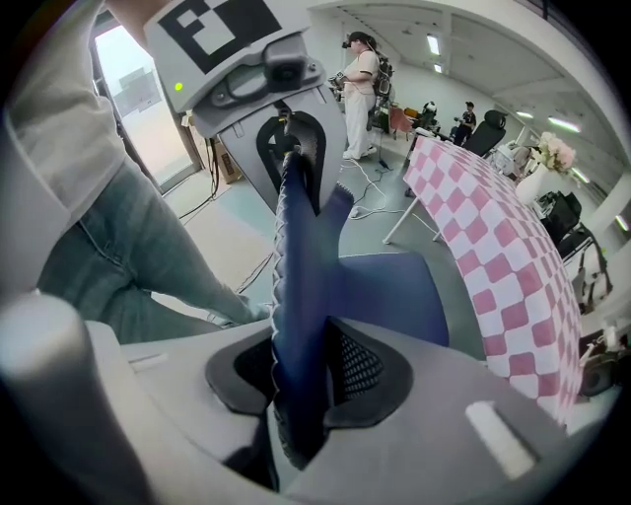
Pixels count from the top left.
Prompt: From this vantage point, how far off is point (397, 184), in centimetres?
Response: 153.5 centimetres

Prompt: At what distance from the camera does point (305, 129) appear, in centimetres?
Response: 10.7 centimetres

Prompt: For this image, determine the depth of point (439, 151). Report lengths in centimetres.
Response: 43.1 centimetres

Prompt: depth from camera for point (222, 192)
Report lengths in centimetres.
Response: 144.4 centimetres

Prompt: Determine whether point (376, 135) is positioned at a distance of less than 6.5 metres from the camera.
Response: Yes

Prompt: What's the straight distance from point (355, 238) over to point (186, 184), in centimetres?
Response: 229.2 centimetres

